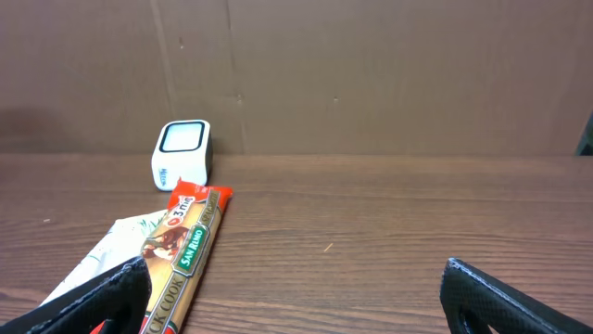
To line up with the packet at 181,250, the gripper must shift left.
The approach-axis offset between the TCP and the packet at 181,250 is 0.18 metres.
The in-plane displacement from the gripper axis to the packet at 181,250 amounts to 0.12 metres to the left and 0.15 metres down.
